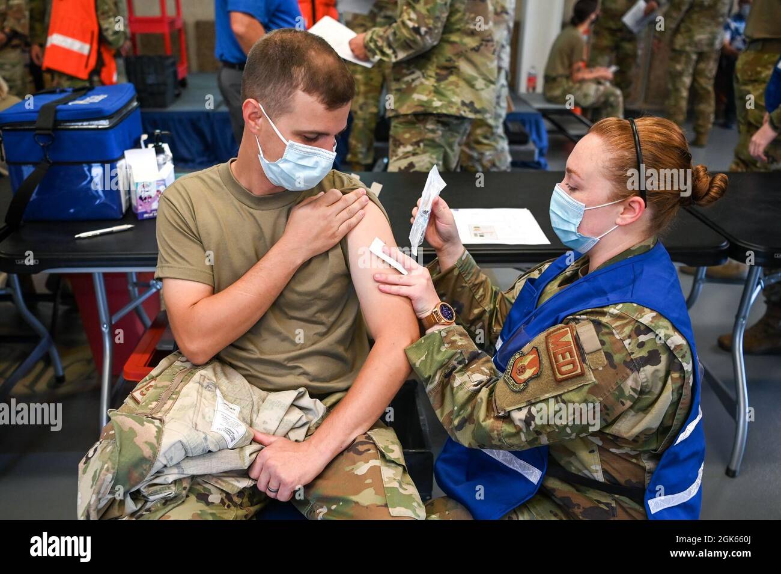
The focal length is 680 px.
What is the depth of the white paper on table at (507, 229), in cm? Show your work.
Endpoints: (451, 210), (550, 243)
Real size ≈ 33.2 cm
Size in pixels = √((550 - 451)² + (243 - 210)²) = 104 px
Depth = focal length · real size / size in pixels = 680 · 33.2 / 104 = 217.1 cm
